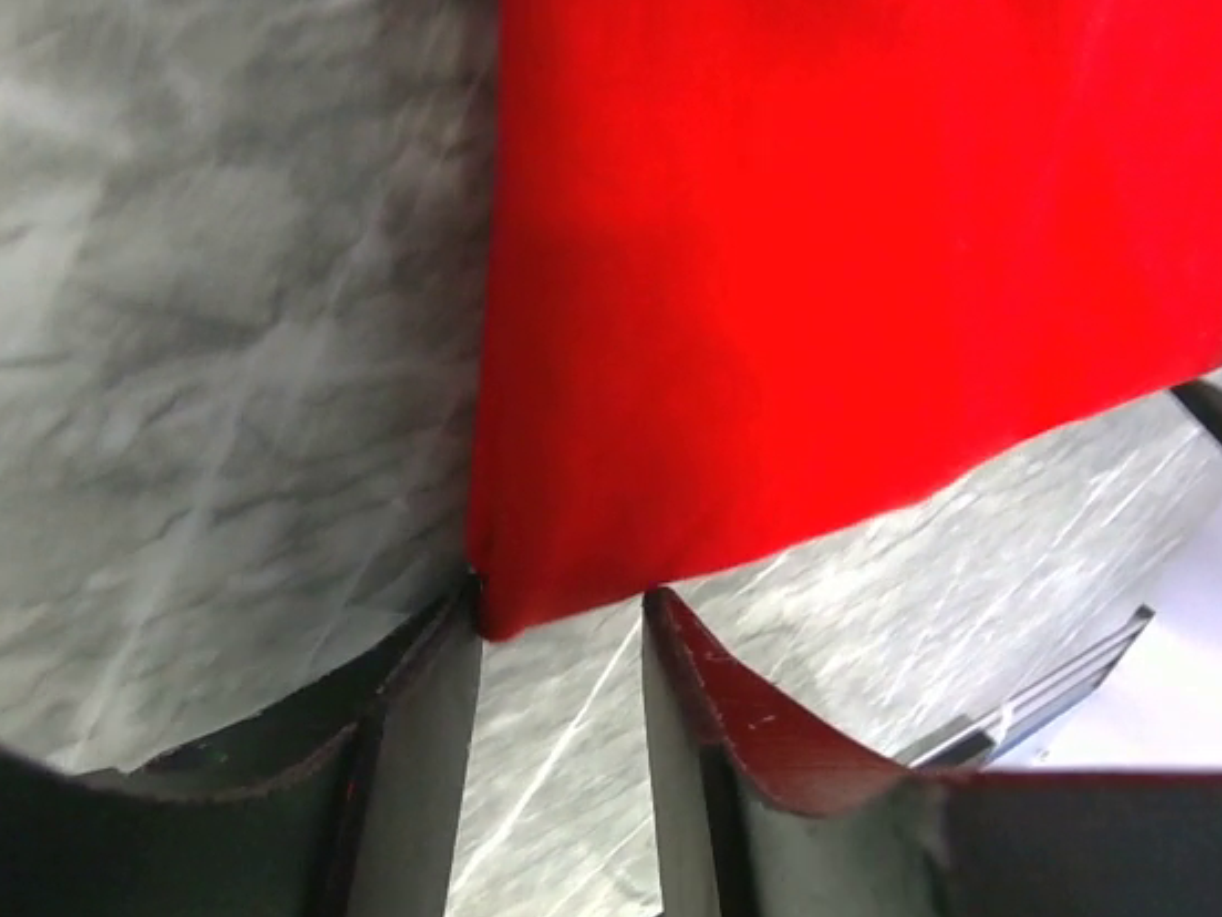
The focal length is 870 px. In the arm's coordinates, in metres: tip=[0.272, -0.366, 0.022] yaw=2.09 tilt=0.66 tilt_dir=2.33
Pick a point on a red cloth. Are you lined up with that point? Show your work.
Red cloth: pixel (848, 224)
Where the gripper would land if lowered vertically: (553, 595)
Offset right in the image ≈ 0.059 m
Offset up in the image ≈ 0.051 m
Image right, in the arm's axes = (cos(yaw), sin(yaw)) = (cos(2.09), sin(2.09)) = (-0.496, 0.868)
Image up, in the arm's axes = (-sin(yaw), cos(yaw)) = (-0.868, -0.496)
Move = offset right × image right + offset up × image up = 0.059 × (-0.496, 0.868) + 0.051 × (-0.868, -0.496) = (-0.074, 0.026) m
New position = tip + move = (0.272, -0.366) + (-0.074, 0.026) = (0.198, -0.340) m
Length of the move = √((-0.074)² + 0.026²) = 0.078 m
Lined up (within 0.02 m)? 0.078 ≥ 0.02, so no
